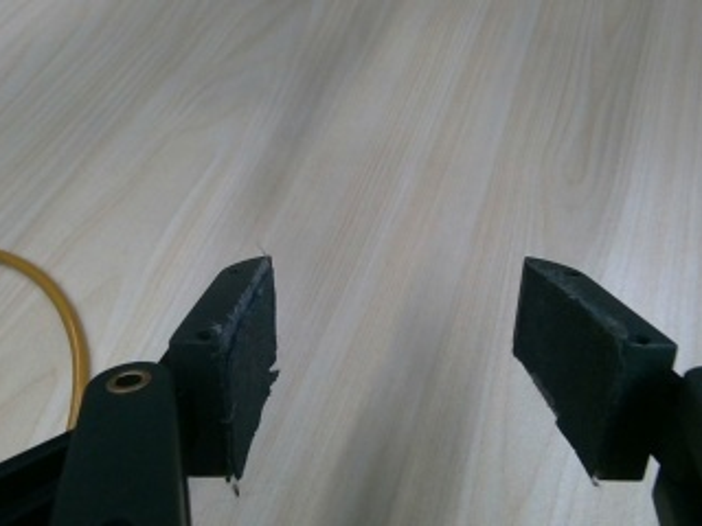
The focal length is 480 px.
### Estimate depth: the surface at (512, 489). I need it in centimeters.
Approximately 15.1 centimeters

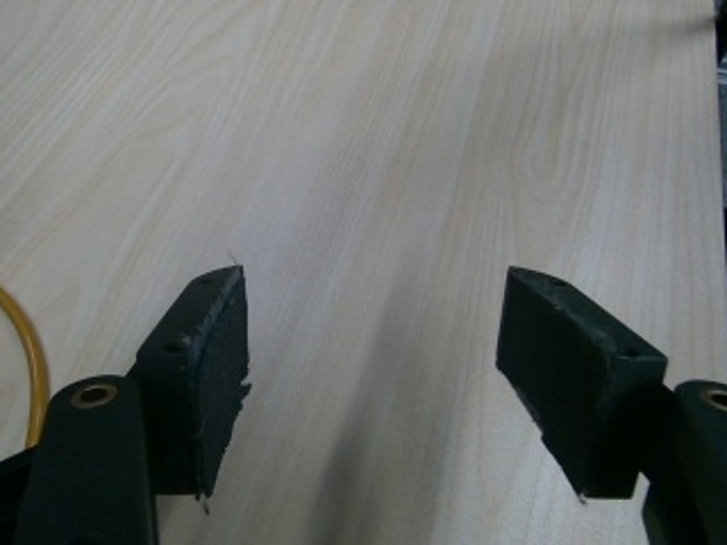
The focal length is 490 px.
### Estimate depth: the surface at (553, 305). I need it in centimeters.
Approximately 8.9 centimeters

